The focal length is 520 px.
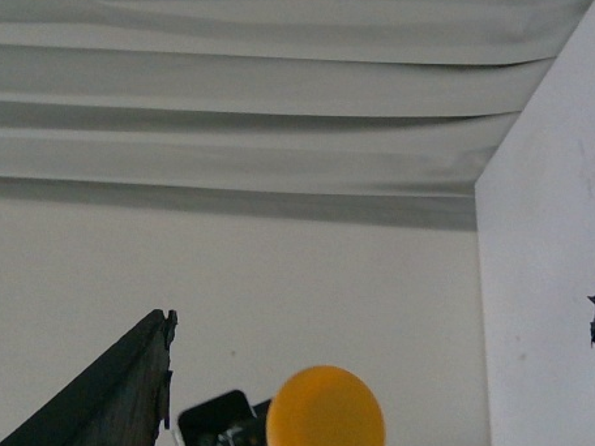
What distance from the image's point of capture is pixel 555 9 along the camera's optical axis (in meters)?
0.538

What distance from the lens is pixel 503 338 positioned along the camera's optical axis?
2.571ft

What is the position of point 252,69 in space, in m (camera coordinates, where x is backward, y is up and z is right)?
(-0.619, 0.185, -0.054)

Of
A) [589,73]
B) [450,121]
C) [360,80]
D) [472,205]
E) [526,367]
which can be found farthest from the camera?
[472,205]

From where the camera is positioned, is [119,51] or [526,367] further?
[526,367]

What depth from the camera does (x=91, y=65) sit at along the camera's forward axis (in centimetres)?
61.6

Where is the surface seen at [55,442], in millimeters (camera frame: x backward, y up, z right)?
(-69, -28, -31)

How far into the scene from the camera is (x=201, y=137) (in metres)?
0.762

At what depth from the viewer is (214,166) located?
0.877 m

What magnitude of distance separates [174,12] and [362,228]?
0.534 meters

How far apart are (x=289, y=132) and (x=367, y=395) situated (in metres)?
0.609

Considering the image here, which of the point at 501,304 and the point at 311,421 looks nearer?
the point at 311,421

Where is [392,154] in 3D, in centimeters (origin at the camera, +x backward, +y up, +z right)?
(-81.4, 10.9, 15.0)

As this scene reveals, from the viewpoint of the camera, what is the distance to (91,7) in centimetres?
52.6

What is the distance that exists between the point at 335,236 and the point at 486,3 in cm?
50.5

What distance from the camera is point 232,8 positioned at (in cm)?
52.5

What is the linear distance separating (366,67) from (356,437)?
0.523m

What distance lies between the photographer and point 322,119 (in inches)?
29.26

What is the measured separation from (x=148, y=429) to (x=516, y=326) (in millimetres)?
733

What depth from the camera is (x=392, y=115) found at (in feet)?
2.308

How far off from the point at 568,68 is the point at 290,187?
1.647 ft

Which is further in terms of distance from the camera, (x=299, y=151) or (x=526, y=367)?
(x=299, y=151)

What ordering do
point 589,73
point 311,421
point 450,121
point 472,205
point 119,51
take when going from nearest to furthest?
1. point 311,421
2. point 589,73
3. point 119,51
4. point 450,121
5. point 472,205
